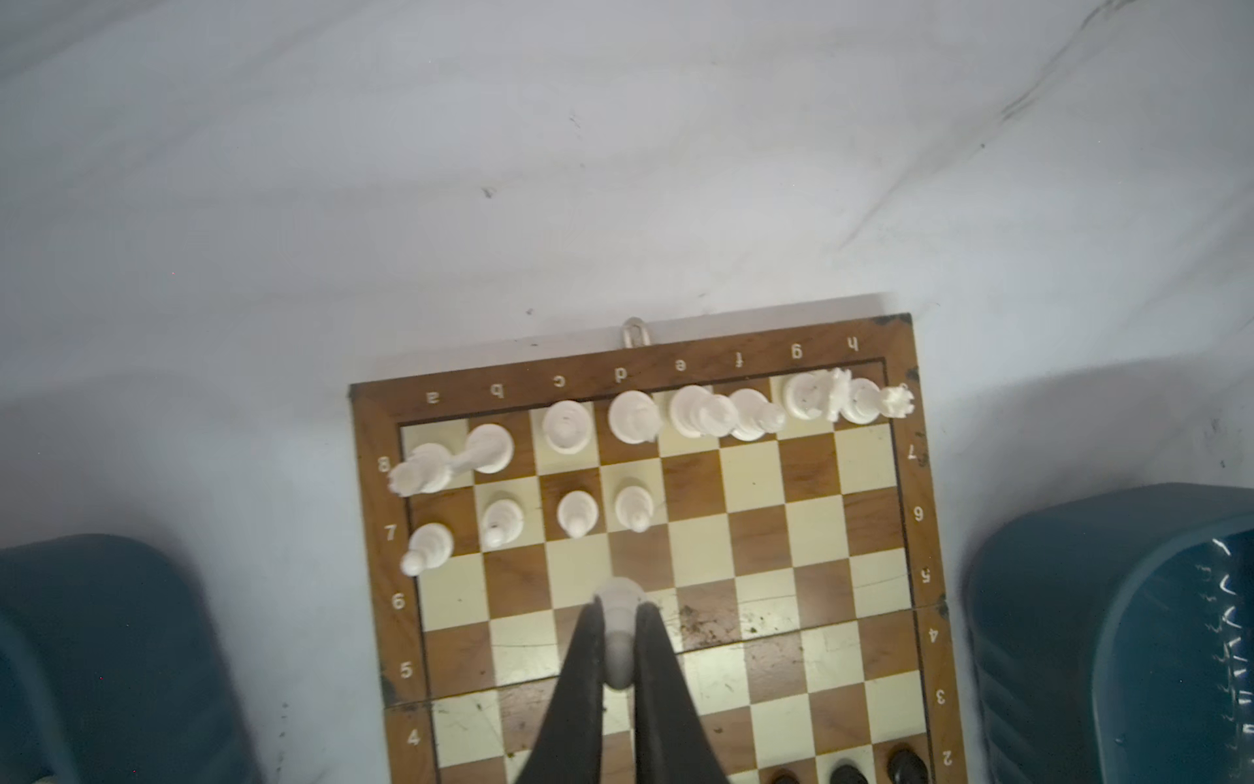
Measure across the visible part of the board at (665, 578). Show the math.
Physical span ≈ 23.8 cm
Opposite edges: (373, 612), (938, 548)
Span in the image = √((938 - 373)² + (612 - 548)²) = 569 px
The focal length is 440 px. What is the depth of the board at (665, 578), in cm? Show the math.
Distance from the camera = focal length × physical span / span in the image = 440 × 23.8 / 569 = 18.4 cm
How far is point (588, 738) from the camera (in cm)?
6.1
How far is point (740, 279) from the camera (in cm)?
20.4
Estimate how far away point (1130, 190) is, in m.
0.222
